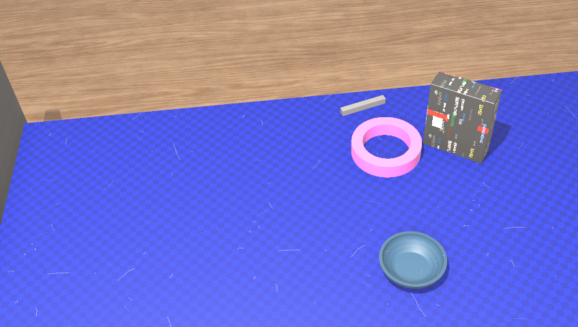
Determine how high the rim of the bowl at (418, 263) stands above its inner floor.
0.020m.
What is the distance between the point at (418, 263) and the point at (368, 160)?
0.191m.
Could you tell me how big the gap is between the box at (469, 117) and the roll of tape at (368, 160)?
0.007m.
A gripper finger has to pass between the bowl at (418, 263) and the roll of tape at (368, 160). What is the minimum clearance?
0.124m.
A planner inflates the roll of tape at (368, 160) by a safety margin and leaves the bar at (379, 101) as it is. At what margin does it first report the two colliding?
0.048m.
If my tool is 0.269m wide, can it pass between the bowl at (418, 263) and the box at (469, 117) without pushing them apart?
Nope.
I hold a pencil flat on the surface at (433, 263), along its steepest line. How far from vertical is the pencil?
58 deg.
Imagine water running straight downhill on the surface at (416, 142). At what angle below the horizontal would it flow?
0 deg.
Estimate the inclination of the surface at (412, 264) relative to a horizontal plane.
0 deg.
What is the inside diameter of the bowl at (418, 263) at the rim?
0.084m.
